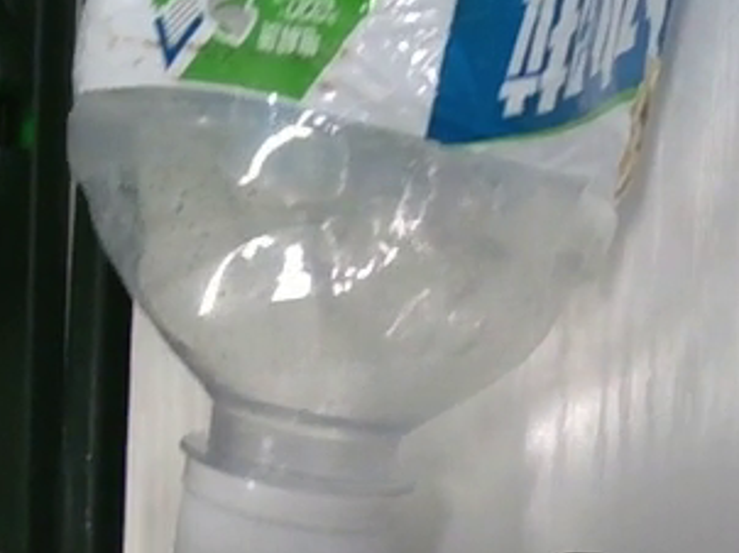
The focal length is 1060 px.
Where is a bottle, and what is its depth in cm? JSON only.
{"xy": [365, 74], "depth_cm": 10.5}
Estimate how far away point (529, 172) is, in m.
0.11
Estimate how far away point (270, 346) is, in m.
0.13
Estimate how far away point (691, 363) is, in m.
0.15
